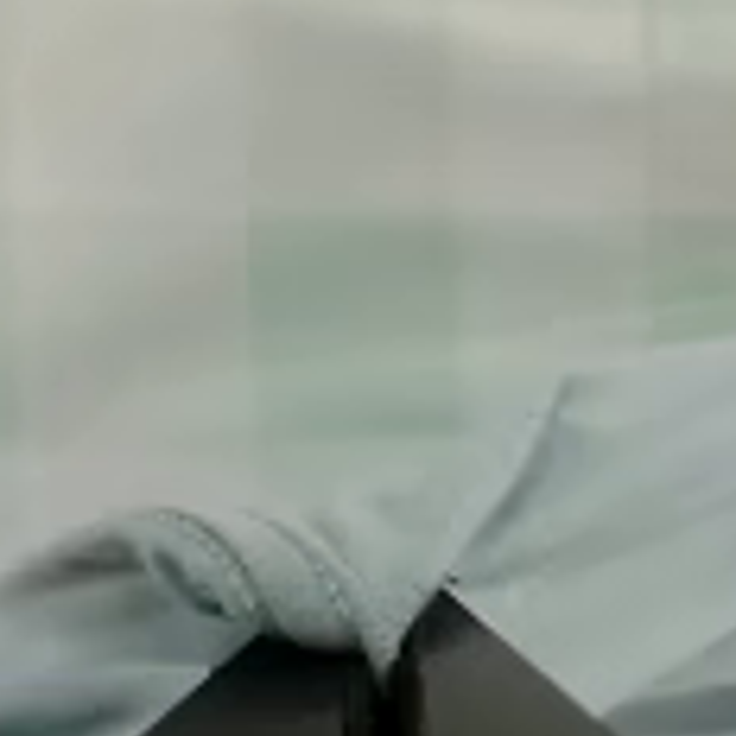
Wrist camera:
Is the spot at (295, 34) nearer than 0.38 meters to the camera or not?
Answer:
Yes
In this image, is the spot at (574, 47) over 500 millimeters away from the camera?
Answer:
No
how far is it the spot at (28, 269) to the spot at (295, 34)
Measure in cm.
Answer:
6.0 centimeters
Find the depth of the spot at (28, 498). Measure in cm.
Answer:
24.2 centimeters
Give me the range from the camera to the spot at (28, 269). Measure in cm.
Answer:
24.2 centimeters
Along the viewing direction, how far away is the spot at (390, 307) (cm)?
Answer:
26.5 centimeters
